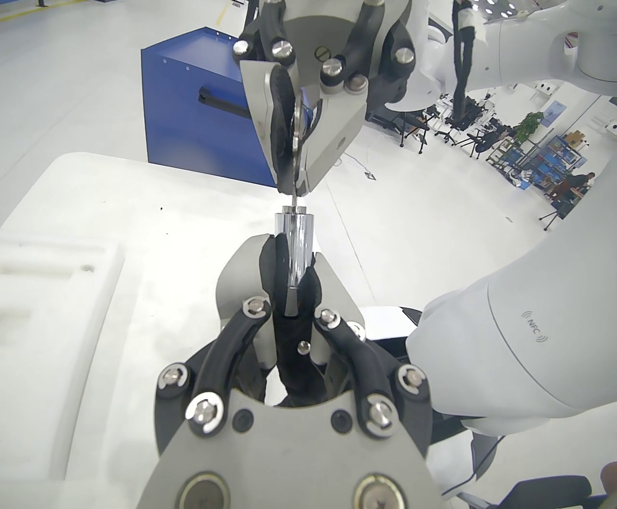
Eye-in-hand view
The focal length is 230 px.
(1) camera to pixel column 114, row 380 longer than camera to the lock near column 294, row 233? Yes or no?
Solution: yes
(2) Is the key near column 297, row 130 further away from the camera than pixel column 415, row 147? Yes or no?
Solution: no
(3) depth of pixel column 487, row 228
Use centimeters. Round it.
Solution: about 292 centimeters
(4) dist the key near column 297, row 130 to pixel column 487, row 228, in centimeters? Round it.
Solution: about 379 centimeters
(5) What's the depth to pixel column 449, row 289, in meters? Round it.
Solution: about 1.81 meters
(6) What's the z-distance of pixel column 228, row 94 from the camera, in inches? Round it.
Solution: about 21 inches
